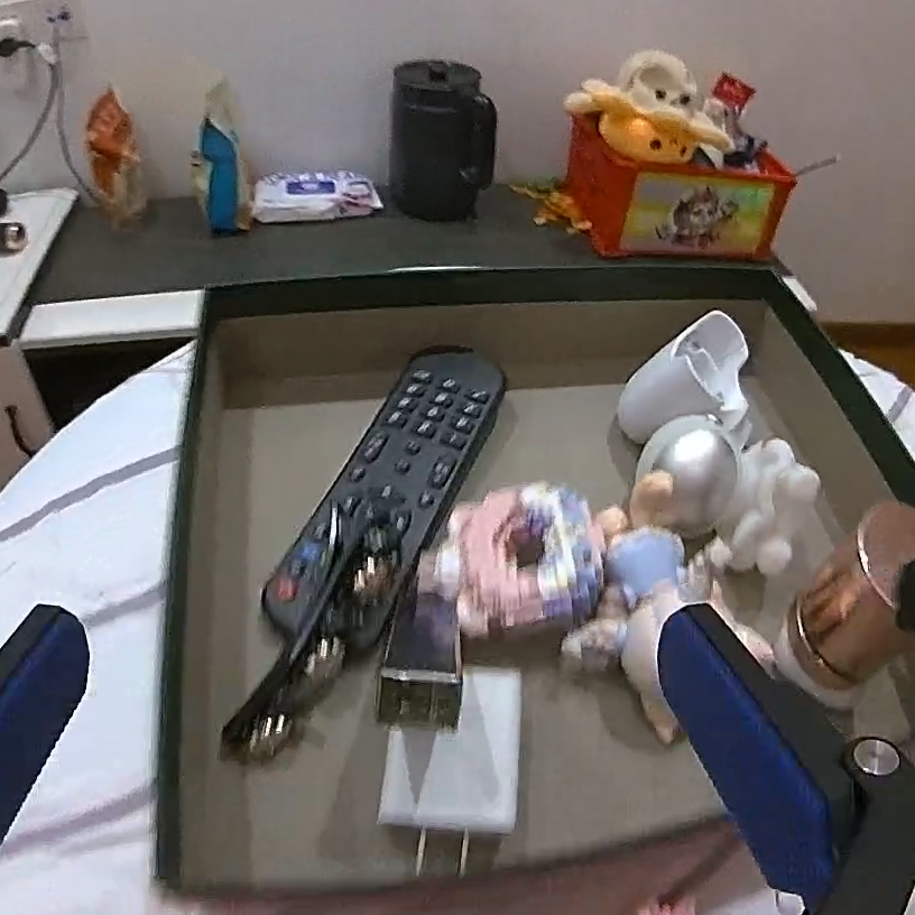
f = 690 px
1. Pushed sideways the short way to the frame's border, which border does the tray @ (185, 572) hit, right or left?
left
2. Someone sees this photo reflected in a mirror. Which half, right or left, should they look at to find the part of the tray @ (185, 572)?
right
